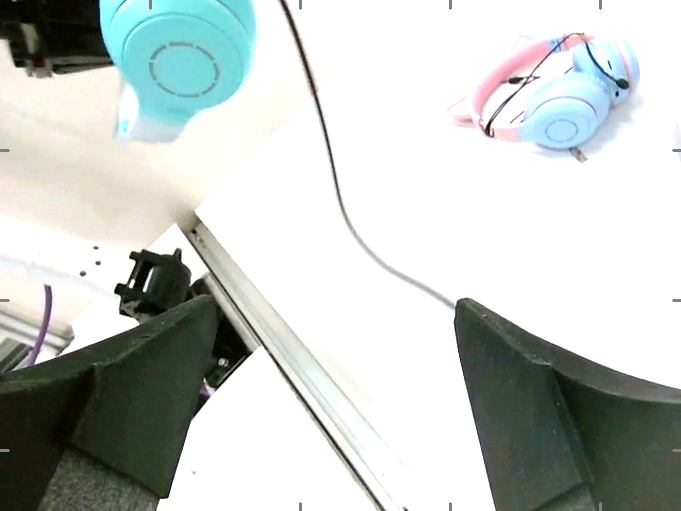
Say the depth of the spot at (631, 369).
around 34.4 centimetres
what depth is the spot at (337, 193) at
around 62.9 centimetres
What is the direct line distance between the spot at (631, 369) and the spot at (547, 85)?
around 30.9 centimetres
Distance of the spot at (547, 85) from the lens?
around 46.3 centimetres
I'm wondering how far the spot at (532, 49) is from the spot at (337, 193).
around 33.9 centimetres
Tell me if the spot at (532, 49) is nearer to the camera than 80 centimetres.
yes
